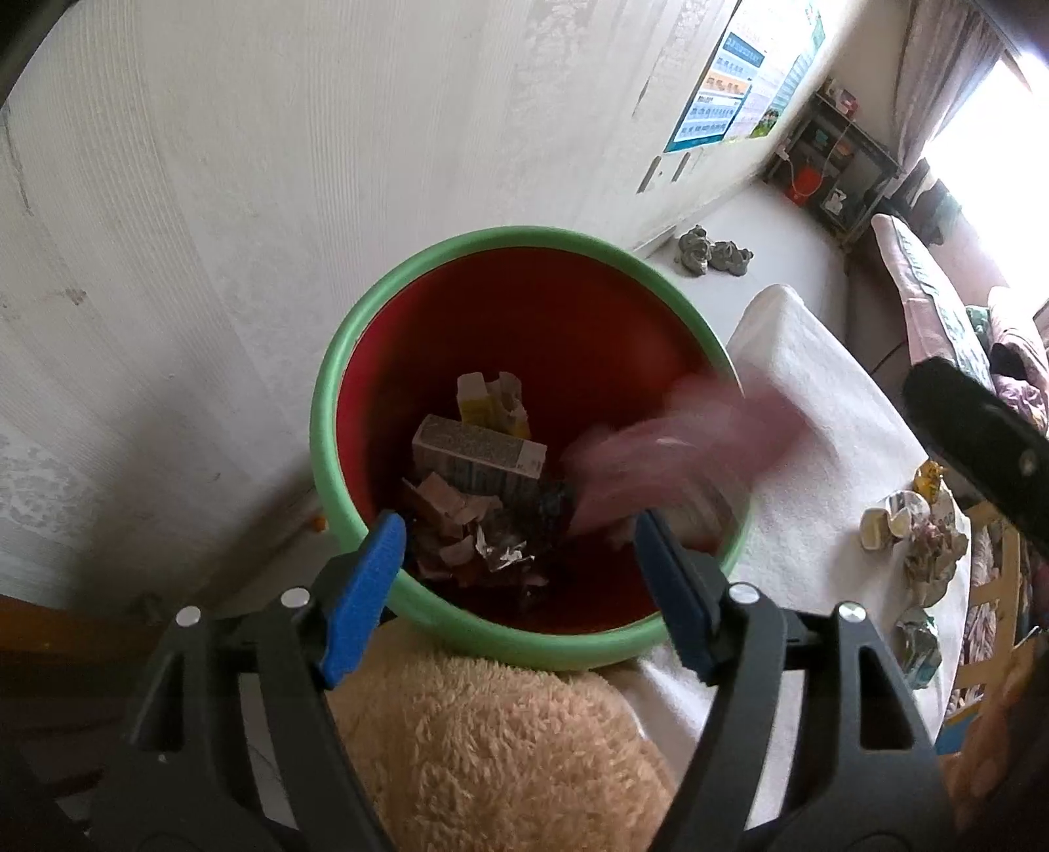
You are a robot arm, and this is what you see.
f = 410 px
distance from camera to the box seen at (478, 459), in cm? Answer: 32.3 centimetres
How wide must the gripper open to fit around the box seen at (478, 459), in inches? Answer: 2.3 inches
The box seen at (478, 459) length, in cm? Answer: 10.8 centimetres
